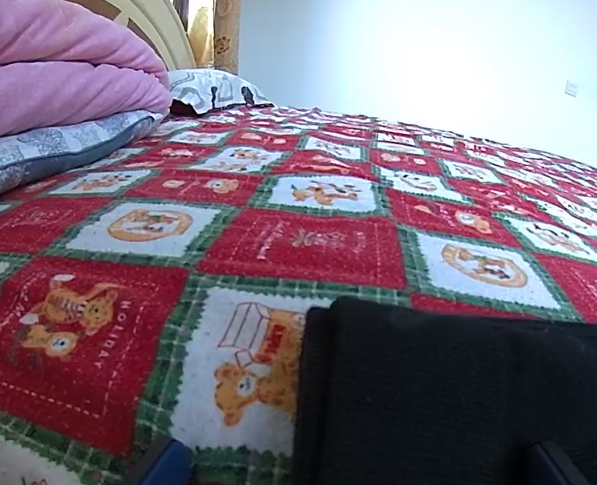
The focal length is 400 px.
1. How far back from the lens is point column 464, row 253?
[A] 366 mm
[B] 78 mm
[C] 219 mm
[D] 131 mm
[C] 219 mm
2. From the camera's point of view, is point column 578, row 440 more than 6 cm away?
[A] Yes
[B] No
[A] Yes
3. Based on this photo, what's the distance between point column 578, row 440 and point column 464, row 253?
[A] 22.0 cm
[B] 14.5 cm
[B] 14.5 cm
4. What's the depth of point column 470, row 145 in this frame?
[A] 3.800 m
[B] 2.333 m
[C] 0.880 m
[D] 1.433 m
[C] 0.880 m
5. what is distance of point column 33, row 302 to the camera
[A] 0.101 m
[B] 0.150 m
[B] 0.150 m
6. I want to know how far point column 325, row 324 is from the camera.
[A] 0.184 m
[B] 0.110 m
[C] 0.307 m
[B] 0.110 m
